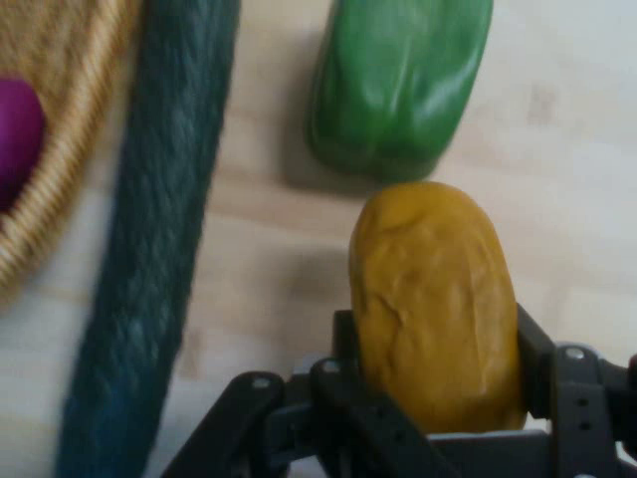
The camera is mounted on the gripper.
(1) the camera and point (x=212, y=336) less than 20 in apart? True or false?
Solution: True
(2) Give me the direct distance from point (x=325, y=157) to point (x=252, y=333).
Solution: 3.4 in
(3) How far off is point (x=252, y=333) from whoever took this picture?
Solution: 10.5 in
